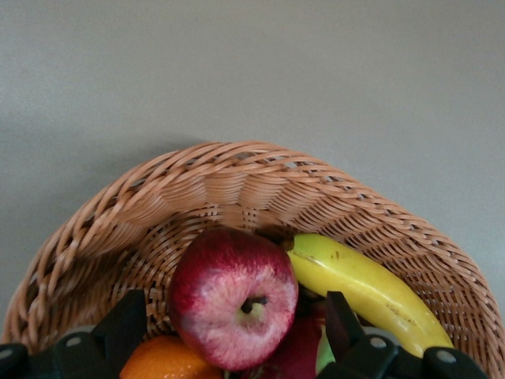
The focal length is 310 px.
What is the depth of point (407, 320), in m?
0.20
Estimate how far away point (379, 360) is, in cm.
9.6
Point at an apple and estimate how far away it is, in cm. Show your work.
Position in the image: (232, 298)
Endpoints: (197, 352), (268, 240)
Size in the image = sqrt((268 - 197)**2 + (352 - 240)**2) = 133 px
Real size ~ 6.8 cm
Distance = focal length * real size / size in the image = 310 * 6.8 / 133 = 15.8 cm
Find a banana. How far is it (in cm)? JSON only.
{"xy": [327, 266], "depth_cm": 19.2}
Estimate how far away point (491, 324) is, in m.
0.21
